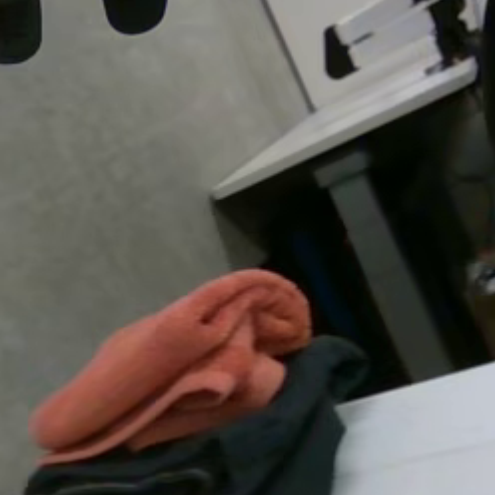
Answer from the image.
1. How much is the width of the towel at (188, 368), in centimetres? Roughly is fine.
~9 centimeters.
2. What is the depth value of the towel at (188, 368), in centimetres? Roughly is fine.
~53 centimeters.
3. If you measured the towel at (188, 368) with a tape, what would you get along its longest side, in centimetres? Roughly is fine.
~23 centimeters.
